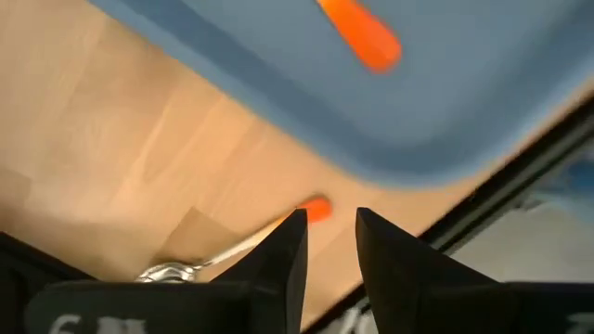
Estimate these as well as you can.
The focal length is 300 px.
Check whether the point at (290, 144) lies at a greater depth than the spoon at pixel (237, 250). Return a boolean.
false

